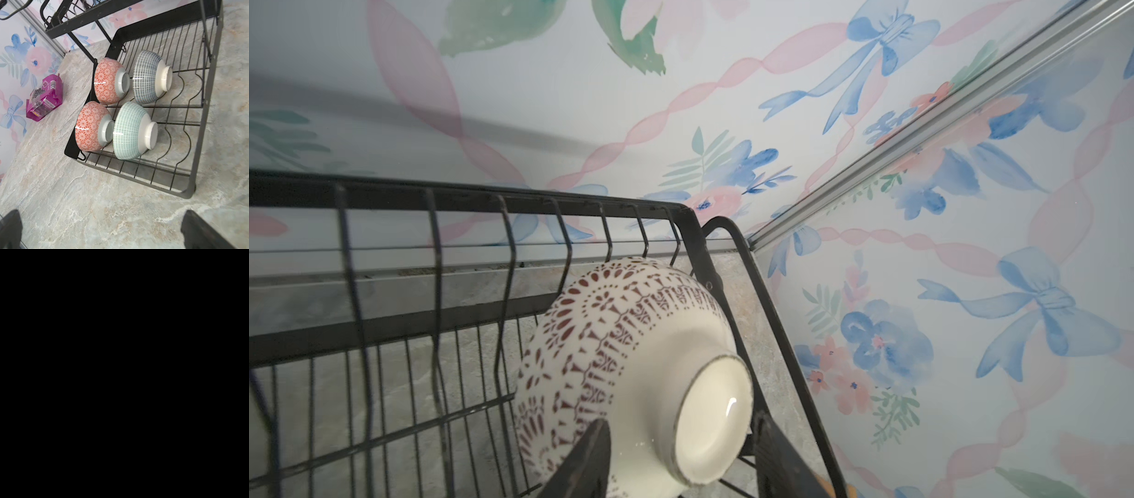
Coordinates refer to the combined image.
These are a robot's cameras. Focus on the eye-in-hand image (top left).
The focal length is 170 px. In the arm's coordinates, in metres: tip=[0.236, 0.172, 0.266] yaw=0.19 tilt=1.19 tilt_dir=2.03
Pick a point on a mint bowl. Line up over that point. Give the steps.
Mint bowl: pixel (131, 131)
Going straight down, the gripper lands at: (195, 245)
Gap right in the picture ~ -0.041 m
Gap up in the picture ~ 0.156 m
Picture right, in the arm's axes = (cos(yaw), sin(yaw)) = (cos(0.19), sin(0.19)) = (0.982, 0.189)
Picture up, in the arm's axes = (-sin(yaw), cos(yaw)) = (-0.189, 0.982)
Move = gap right * picture right + gap up * picture up = -0.041 * (0.982, 0.189) + 0.156 * (-0.189, 0.982) = (-0.070, 0.145) m
Target = tip + move = (0.236, 0.172) + (-0.070, 0.145) = (0.166, 0.317) m
Distance to move = sqrt((-0.070)**2 + 0.145**2) = 0.161 m
Already lined up (within 0.02 m)? 0.161 >= 0.02, so no
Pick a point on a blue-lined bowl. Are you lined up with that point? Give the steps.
Blue-lined bowl: pixel (149, 75)
Going straight down, the gripper lands at: (195, 245)
Gap right in the picture ~ 0.011 m, after correcting for the viewing angle (in raw pixels, the point is left of the landing spot)
Gap up in the picture ~ 0.264 m
Picture right, in the arm's axes = (cos(yaw), sin(yaw)) = (cos(0.19), sin(0.19)) = (0.982, 0.189)
Picture up, in the arm's axes = (-sin(yaw), cos(yaw)) = (-0.189, 0.982)
Move = gap right * picture right + gap up * picture up = 0.011 * (0.982, 0.189) + 0.264 * (-0.189, 0.982) = (-0.039, 0.261) m
Target = tip + move = (0.236, 0.172) + (-0.039, 0.261) = (0.197, 0.433) m
Distance to move = sqrt((-0.039)**2 + 0.261**2) = 0.264 m
Lined up (within 0.02 m)? 0.264 >= 0.02, so no
